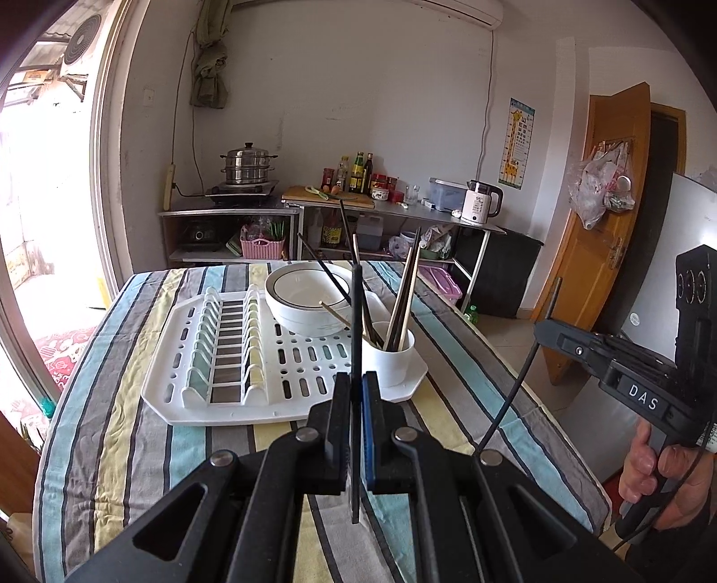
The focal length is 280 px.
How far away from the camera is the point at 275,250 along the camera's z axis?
1.29 m

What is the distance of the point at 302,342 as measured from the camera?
419mm

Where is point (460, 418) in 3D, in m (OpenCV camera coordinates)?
(0.144, 0.148, 0.333)

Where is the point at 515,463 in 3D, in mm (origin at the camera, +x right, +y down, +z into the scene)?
(208, 199, 270)

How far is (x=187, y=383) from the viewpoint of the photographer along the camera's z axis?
0.28m

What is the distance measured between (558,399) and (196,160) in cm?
262.8

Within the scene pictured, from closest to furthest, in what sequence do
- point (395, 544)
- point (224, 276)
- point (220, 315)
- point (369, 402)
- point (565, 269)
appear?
point (369, 402), point (395, 544), point (220, 315), point (224, 276), point (565, 269)

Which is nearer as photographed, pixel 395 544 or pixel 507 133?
pixel 395 544

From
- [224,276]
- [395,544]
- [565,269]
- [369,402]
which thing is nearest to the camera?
[369,402]

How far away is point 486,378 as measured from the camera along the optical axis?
40.3 cm

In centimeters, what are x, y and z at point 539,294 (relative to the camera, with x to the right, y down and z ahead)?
(153.7, -11.7, 191.1)

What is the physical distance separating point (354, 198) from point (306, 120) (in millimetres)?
640

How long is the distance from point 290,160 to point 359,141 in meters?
0.43

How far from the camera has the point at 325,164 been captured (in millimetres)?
1503

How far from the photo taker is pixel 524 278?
1.84 meters

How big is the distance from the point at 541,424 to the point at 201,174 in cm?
196.2

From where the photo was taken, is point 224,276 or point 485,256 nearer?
point 224,276

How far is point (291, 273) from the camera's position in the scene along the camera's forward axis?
453mm

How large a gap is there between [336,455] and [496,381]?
409 mm

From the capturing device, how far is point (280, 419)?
0.945 ft

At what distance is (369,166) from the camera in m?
1.50

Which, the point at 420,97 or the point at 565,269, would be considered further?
the point at 565,269

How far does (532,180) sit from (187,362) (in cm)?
231.2
